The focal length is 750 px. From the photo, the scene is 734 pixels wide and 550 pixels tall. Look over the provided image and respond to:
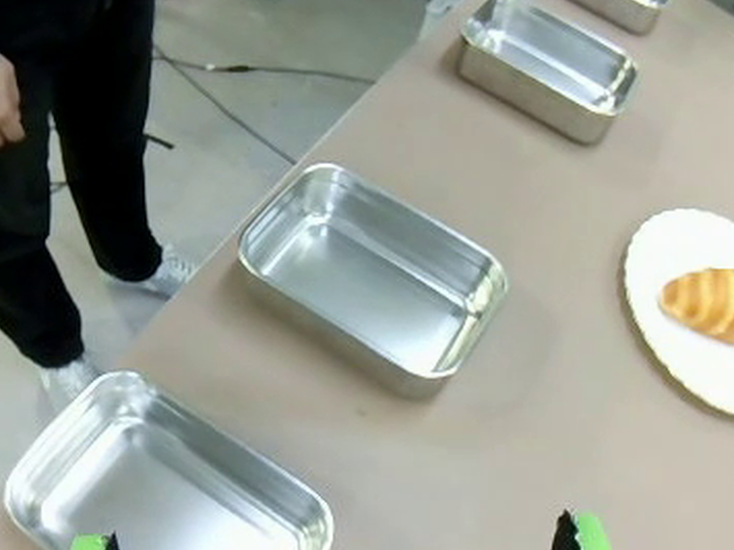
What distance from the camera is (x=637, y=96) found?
83.2 centimetres

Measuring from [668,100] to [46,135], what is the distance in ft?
2.61

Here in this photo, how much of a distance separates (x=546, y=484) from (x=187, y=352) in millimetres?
287

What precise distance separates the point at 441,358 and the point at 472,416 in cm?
5.2

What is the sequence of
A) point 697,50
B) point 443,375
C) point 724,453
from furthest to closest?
point 697,50
point 724,453
point 443,375

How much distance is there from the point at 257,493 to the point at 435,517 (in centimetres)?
12.9

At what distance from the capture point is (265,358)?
550mm

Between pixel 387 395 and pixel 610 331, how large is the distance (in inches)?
8.47

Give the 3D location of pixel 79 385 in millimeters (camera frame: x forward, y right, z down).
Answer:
(1383, -562, 212)

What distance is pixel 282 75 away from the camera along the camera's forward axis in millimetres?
2021

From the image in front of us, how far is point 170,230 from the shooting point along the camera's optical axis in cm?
167.9

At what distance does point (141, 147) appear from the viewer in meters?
1.21

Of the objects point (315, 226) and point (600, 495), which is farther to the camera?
point (315, 226)

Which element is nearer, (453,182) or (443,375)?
(443,375)

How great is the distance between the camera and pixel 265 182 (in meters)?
1.80

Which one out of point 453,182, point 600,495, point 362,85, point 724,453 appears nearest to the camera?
point 600,495

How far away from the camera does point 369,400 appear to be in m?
0.55

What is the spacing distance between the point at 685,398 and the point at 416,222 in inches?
10.95

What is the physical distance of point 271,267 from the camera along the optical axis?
0.59 meters

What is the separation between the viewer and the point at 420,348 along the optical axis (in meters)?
0.58

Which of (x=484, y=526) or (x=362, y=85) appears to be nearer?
(x=484, y=526)

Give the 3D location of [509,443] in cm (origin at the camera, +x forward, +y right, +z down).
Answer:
(55.1, 11.0, 12.5)

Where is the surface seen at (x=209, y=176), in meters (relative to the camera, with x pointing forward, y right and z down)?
(1.786, -0.377, -0.242)
